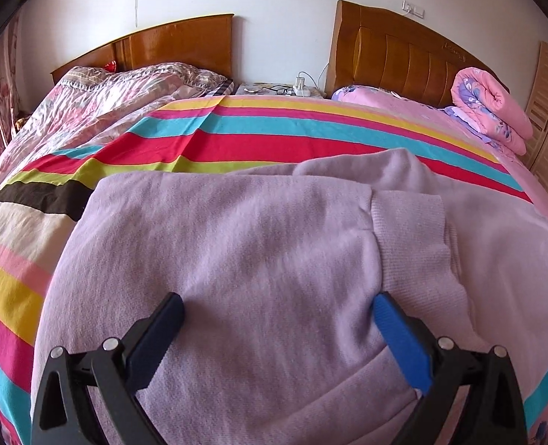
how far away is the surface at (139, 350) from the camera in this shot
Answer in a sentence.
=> The surface at (139, 350) sits 2.5 in from the camera.
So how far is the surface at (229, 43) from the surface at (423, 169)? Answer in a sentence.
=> The vector from the surface at (229, 43) to the surface at (423, 169) has a length of 54.0 in.
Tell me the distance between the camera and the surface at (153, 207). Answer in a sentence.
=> The surface at (153, 207) has a depth from the camera of 5.1 in.
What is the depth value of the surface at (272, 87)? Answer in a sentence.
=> In camera coordinates, the surface at (272, 87) has a depth of 46.1 in.
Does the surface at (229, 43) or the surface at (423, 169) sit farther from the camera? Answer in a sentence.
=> Ranking the surface at (229, 43) and the surface at (423, 169) by depth, the farther comes out as the surface at (229, 43).
